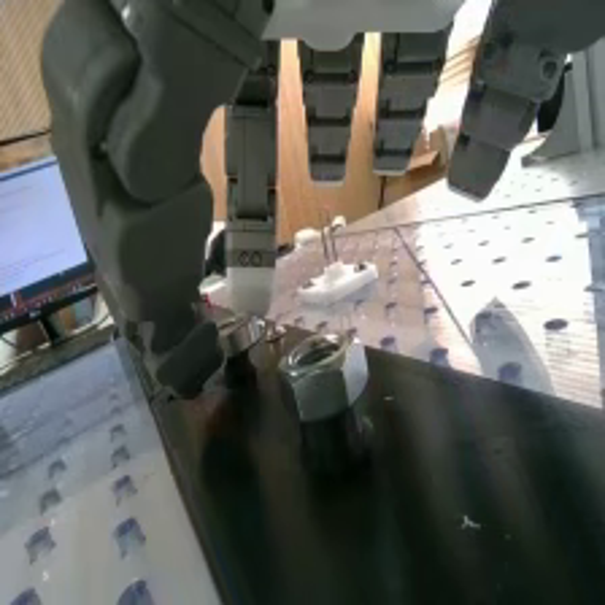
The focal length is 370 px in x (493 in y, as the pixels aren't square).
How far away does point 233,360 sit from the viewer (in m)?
0.143

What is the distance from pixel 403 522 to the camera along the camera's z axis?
0.206 ft

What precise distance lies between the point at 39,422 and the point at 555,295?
26.9 cm

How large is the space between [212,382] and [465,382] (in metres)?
0.099

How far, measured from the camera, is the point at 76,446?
0.546 ft

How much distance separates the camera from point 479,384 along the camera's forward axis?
88mm

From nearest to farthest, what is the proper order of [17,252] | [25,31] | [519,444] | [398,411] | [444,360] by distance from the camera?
[519,444], [398,411], [444,360], [17,252], [25,31]

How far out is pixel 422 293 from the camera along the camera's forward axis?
0.576 ft

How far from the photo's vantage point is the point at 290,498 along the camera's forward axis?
0.078 meters

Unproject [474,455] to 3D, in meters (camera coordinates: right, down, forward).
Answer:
(0.032, 0.022, 0.070)

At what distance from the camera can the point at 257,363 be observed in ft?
0.497

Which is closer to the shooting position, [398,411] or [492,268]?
[398,411]

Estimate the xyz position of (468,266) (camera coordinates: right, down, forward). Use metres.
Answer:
(0.082, -0.013, 0.186)

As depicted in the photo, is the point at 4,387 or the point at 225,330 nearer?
the point at 225,330

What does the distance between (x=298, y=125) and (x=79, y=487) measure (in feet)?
9.786

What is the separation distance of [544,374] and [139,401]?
177 mm

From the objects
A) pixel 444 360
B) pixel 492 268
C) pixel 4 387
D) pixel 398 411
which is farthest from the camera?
pixel 4 387

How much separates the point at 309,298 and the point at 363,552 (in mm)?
170

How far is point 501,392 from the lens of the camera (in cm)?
8.2

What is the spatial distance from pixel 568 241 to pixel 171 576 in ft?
0.603

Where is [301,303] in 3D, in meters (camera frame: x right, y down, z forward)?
(-0.003, 0.001, 0.237)

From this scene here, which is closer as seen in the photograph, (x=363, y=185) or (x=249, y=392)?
(x=249, y=392)

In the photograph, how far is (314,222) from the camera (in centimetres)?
303.4
